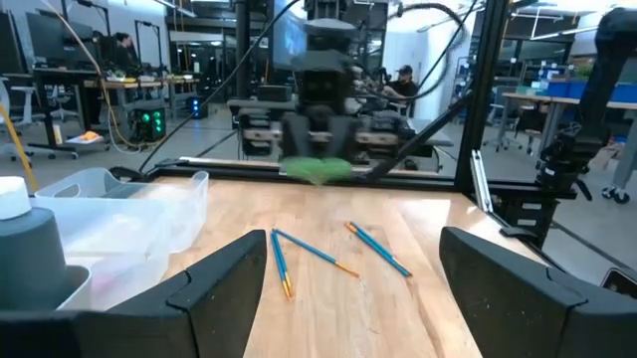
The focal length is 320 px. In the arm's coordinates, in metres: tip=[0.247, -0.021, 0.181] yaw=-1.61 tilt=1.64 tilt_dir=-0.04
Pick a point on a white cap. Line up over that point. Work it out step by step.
White cap: pixel (14, 194)
Going straight down, the gripper lands: below the picture
Error right in the picture ≈ -0.213 m
Error up in the picture ≈ 0.102 m
Picture right, in the arm's axes = (cos(yaw), sin(yaw)) = (cos(-1.61), sin(-1.61)) = (-0.039, -0.999)
Picture up, in the arm's axes = (-sin(yaw), cos(yaw)) = (0.999, -0.039)
Move = error right × picture right + error up × picture up = -0.213 × (-0.039, -0.999) + 0.102 × (0.999, -0.039) = (0.110, 0.209) m
Goal = tip + move = (0.247, -0.021) + (0.110, 0.209) = (0.357, 0.188) m
Distance to move = √(0.110² + 0.209²) = 0.236 m
Lined up already (within 0.02 m)? 0.236 ≥ 0.02, so no
